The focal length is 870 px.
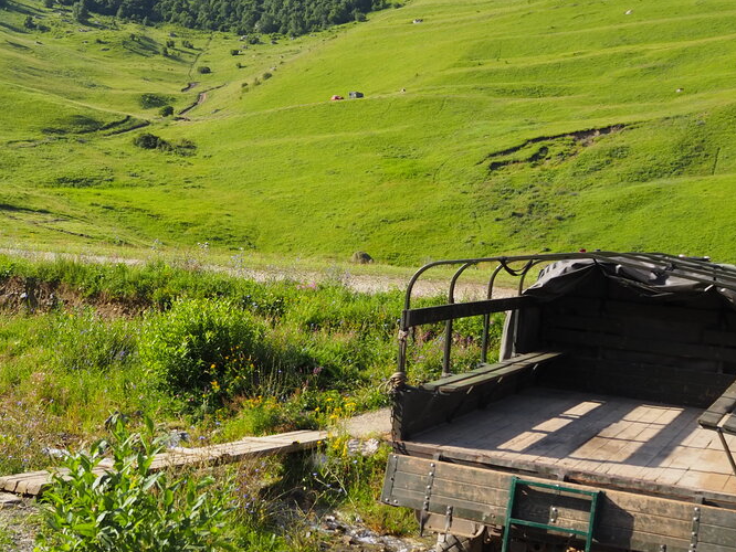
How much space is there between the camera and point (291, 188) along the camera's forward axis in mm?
65333

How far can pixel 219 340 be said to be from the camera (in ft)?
44.9

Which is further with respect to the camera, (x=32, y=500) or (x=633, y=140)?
(x=633, y=140)

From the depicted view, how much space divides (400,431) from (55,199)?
186 feet

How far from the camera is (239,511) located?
919 centimetres

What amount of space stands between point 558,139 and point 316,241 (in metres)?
22.6

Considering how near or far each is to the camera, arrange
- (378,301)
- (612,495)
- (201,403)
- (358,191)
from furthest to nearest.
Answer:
1. (358,191)
2. (378,301)
3. (201,403)
4. (612,495)

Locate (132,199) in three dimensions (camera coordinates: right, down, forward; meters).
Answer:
(-17.12, -5.57, 61.77)

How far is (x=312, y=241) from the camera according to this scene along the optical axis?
52.5m

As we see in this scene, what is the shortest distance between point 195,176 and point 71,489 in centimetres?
6958

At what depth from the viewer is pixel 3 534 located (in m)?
6.80

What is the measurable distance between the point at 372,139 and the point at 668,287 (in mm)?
67985

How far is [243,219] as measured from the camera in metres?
57.1

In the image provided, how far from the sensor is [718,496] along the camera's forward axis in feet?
20.1

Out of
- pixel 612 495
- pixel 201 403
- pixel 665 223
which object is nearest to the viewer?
pixel 612 495

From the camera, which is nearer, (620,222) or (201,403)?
(201,403)

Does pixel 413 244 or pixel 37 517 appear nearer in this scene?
pixel 37 517

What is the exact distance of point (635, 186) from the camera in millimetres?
54589

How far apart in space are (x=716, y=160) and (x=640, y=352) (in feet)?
172

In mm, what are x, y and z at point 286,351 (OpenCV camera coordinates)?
(-1375, 1266, 14605)

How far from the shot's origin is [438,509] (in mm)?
6984

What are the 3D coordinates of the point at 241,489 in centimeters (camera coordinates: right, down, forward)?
(-139, 233, 953)

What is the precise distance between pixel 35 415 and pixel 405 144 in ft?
208
